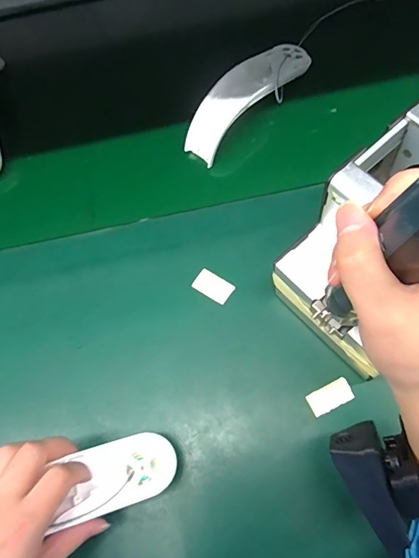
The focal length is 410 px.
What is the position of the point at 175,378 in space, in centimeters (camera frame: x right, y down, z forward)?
(-3.3, 10.1, 41.2)

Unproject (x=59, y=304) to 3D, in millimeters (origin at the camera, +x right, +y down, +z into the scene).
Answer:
(-159, 28, 452)

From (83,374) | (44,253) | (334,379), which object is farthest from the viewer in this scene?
(44,253)

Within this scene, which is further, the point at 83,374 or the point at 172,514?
the point at 83,374

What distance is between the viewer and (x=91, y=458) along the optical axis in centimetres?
35.0

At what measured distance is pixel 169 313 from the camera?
43.1 centimetres

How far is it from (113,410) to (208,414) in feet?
0.314

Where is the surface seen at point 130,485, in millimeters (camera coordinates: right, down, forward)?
(-64, 170, 335)

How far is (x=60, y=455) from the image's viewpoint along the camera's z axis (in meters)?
0.339

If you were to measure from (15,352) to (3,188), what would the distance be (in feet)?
0.747

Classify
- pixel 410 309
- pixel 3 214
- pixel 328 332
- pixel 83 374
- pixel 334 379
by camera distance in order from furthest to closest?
pixel 3 214 → pixel 83 374 → pixel 334 379 → pixel 328 332 → pixel 410 309

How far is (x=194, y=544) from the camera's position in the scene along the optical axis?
35.1cm

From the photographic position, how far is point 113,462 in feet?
1.136

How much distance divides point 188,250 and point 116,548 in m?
0.288

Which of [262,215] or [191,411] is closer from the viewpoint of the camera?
[191,411]

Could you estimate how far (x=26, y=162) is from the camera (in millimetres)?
546

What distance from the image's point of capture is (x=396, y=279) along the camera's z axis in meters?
0.177

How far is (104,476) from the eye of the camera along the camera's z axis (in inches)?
13.45

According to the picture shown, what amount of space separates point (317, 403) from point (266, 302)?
0.370 feet

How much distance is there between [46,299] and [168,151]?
23.4cm

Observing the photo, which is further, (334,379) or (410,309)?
(334,379)

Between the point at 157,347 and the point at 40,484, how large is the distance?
0.521 ft

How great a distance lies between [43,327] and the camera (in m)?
0.448
